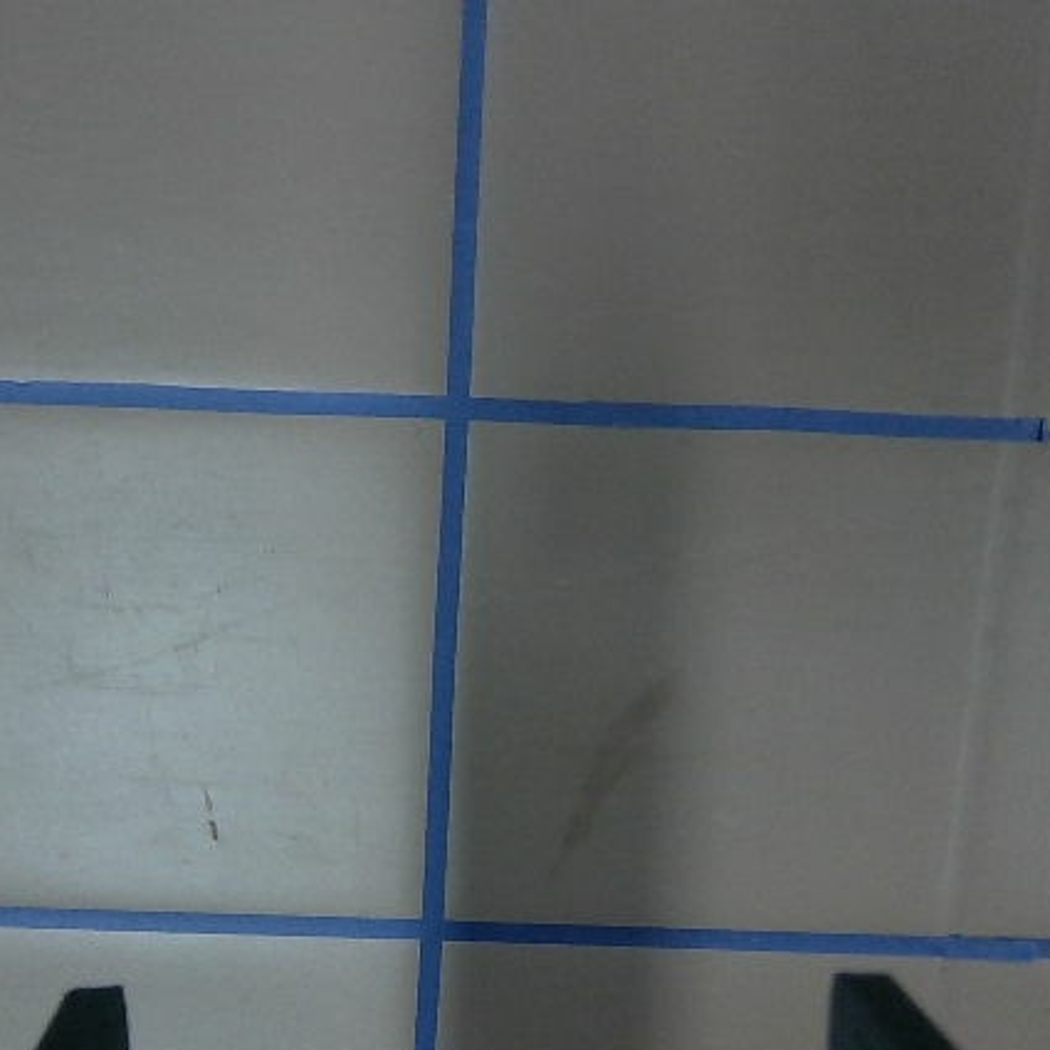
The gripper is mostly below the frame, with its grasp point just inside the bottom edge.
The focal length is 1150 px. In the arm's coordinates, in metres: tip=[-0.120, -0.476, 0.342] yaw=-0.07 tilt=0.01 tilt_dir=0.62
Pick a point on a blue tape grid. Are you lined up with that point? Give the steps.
Blue tape grid: at (450, 621)
Where the gripper would land: (408, 642)
Offset right in the picture ≈ 0.019 m
Offset up in the picture ≈ 0.009 m
Picture right, in the arm's axes = (cos(yaw), sin(yaw)) = (cos(-0.07), sin(-0.07)) = (0.998, -0.070)
Picture up, in the arm's axes = (-sin(yaw), cos(yaw)) = (0.070, 0.998)
Move = offset right * picture right + offset up * picture up = 0.019 * (0.998, -0.070) + 0.009 * (0.070, 0.998) = (0.020, 0.008) m
New position = tip + move = (-0.120, -0.476) + (0.020, 0.008) = (-0.100, -0.468) m
Length of the move = sqrt(0.020^2 + 0.008^2) = 0.022 m
Lined up (within 0.02 m)? 0.022 >= 0.02, so no
